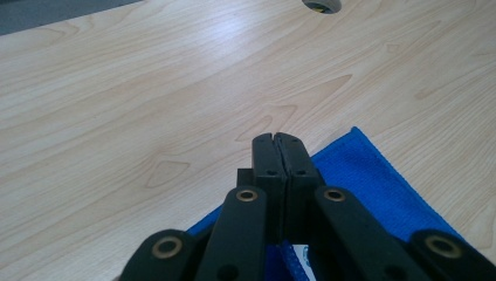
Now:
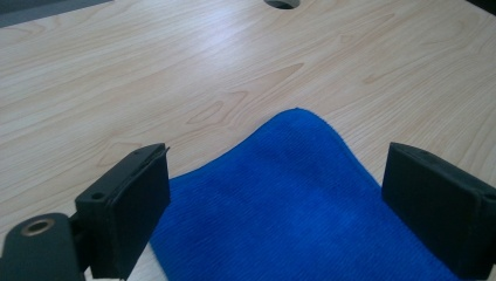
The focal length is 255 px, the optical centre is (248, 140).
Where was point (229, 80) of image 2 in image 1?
[277, 91]
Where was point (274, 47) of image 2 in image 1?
[319, 55]
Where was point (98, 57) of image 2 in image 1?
[137, 63]
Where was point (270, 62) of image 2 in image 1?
[317, 73]
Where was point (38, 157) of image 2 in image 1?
[81, 176]
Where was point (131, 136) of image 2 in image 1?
[178, 154]
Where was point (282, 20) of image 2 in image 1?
[325, 25]
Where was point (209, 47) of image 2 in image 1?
[252, 54]
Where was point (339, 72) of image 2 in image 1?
[390, 85]
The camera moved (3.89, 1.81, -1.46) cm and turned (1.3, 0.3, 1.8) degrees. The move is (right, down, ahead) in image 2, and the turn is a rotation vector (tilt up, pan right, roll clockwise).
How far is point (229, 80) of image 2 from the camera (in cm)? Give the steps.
Match in image 1: (277, 91)
Lens distortion: small
Without the rotation = (277, 91) rotated by (-1.3, -0.3, -1.8) degrees = (274, 96)
Shift in x = 274 - 229 = 45 px
Pixels from centre = 274 - 248 = 26 px
Depth = (focal length * move right - pixels from centre * move ahead) / shift = (255 * 3.89 - 26 * (-1.46)) / 45 = (991.95 - (-37.96)) / 45 = 1029.91 / 45 = 22.9 cm
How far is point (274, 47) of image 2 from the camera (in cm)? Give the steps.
Match in image 1: (319, 55)
Lens distortion: small
Without the rotation = (319, 55) rotated by (-1.3, -0.3, -1.8) degrees = (314, 59)
Shift in x = 314 - 274 = 40 px
Pixels from centre = 314 - 248 = 66 px
Depth = (focal length * move right - pixels from centre * move ahead) / shift = (255 * 3.89 - 66 * (-1.46)) / 40 = (991.95 - (-96.36)) / 40 = 1088.31 / 40 = 27.2 cm
